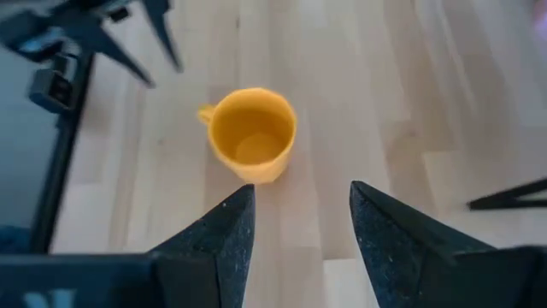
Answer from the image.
Does the direction the gripper faces take it within 48 millimeters of the mug at (252, 135)? nope
Guess how far the mug at (252, 135) is from the lens. In millimeters, please. around 375 millimeters
